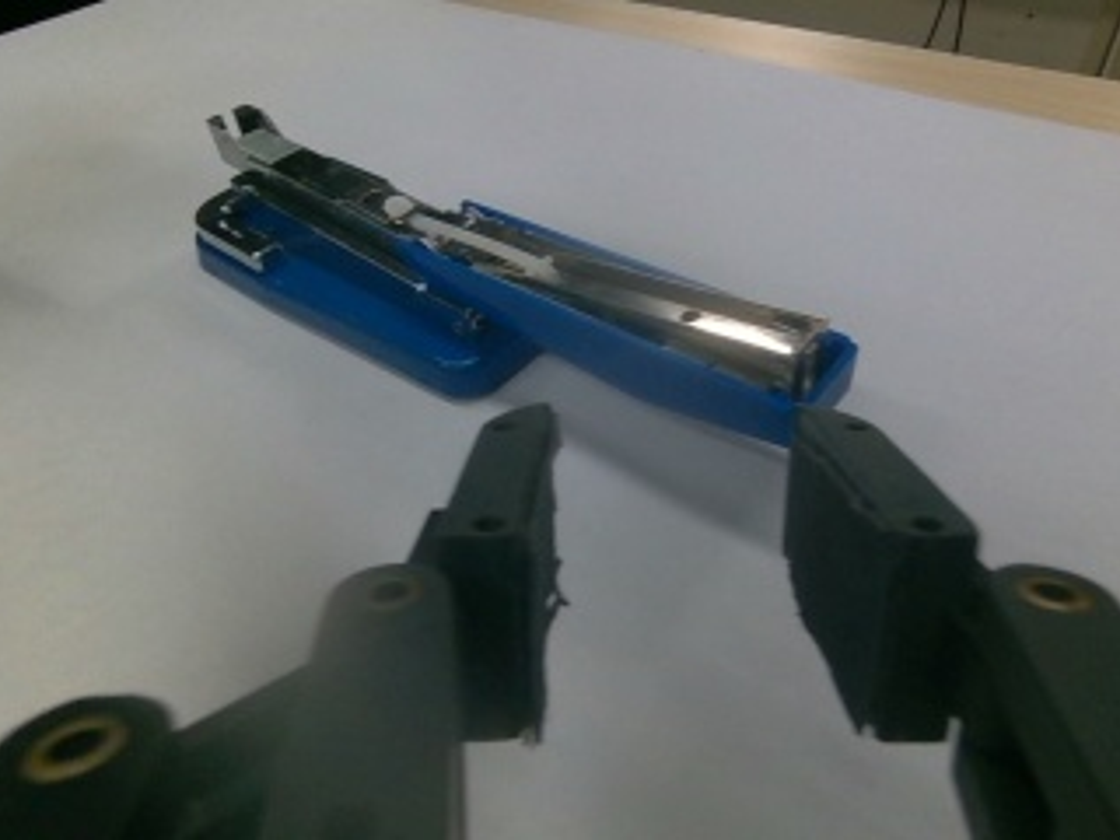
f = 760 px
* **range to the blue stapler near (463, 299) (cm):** 19
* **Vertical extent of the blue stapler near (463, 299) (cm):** 4
